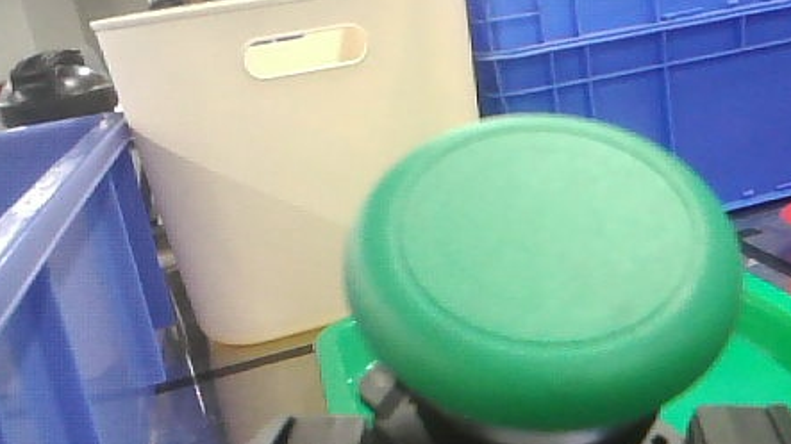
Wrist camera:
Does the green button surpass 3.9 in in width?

no

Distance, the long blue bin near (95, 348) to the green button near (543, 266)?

15.6 in

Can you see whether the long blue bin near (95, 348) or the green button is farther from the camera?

the long blue bin

